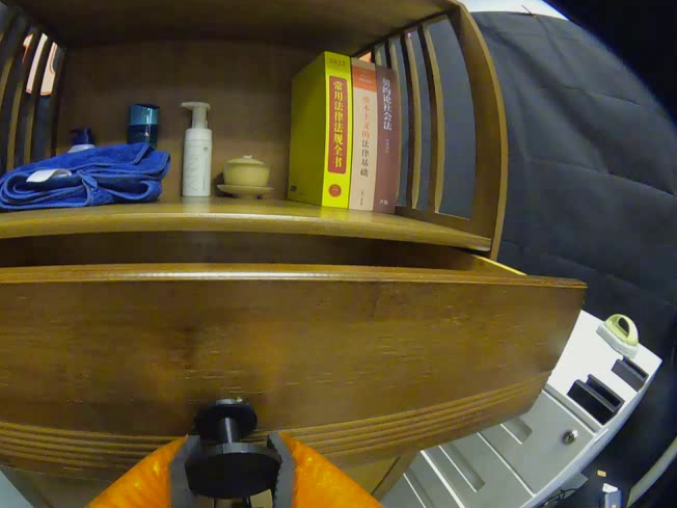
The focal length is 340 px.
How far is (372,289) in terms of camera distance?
5.43 inches

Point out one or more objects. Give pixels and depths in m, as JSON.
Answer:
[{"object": "countertop", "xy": [204, 221], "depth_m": 0.223}, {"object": "dark blue cup", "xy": [142, 123], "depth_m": 0.446}, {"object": "round black knob", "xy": [228, 454], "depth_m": 0.090}, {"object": "small tan lidded pot", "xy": [246, 175], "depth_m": 0.506}, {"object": "white pump bottle", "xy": [196, 152], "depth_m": 0.501}, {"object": "folded blue towel", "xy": [85, 177], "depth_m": 0.255}]

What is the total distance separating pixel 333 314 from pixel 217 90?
1.869ft

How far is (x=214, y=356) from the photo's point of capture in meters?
0.116

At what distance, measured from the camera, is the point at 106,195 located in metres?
0.276

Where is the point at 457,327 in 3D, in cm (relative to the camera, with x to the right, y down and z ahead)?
(6.4, 4.0, 16.7)

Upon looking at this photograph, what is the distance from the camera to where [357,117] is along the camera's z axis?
46.3 centimetres

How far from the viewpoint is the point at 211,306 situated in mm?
112

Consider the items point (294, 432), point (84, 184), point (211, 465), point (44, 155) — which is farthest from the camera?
point (44, 155)

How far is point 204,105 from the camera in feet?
1.592

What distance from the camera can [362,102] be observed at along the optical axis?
46.3 centimetres

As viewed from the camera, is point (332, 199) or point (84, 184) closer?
point (84, 184)

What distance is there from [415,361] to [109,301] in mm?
141

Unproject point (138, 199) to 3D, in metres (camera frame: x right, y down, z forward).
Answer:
(-0.196, -0.071, 0.300)

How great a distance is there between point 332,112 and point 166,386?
0.450 meters

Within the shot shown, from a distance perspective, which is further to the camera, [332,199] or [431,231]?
[332,199]

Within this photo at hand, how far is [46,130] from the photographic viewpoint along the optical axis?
1.253ft

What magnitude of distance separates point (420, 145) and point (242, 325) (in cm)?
44.1
